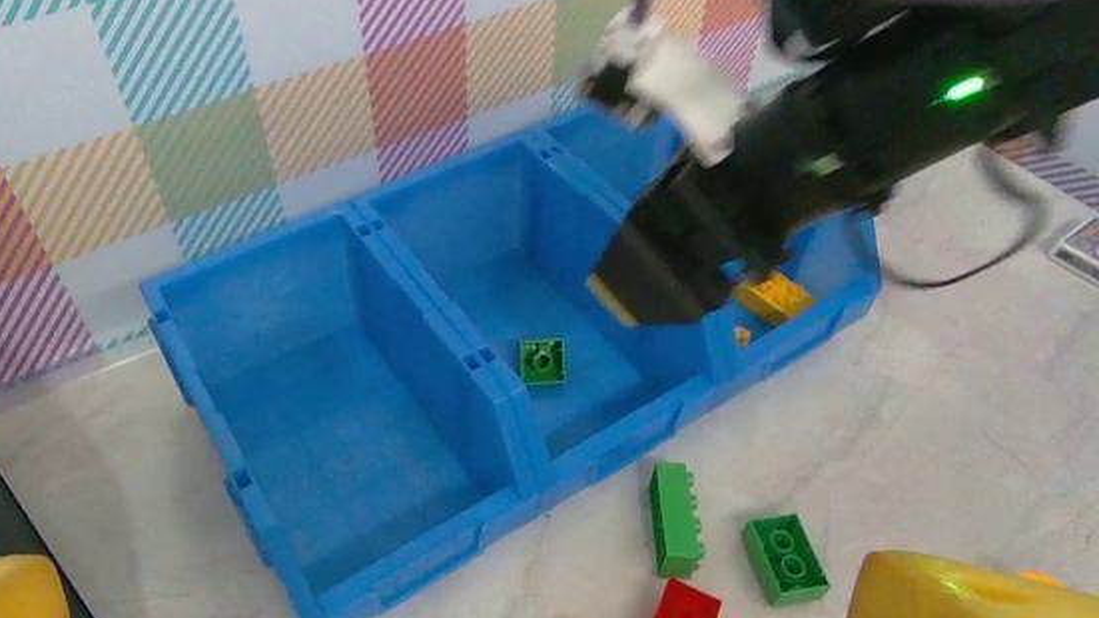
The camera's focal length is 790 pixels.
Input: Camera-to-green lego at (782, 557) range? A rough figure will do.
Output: 47 centimeters
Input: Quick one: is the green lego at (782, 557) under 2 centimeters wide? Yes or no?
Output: no
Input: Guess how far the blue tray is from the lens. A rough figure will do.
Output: 60 centimeters
